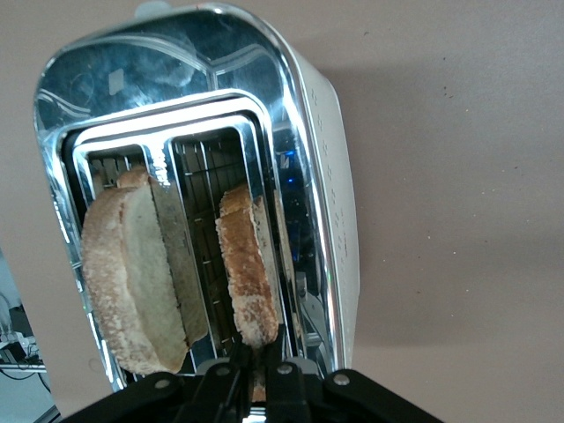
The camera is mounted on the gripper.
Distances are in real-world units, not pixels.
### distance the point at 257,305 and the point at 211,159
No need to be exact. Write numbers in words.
Nine centimetres

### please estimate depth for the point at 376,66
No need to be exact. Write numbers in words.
Thirty centimetres

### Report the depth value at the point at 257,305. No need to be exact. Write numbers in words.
Fourteen centimetres

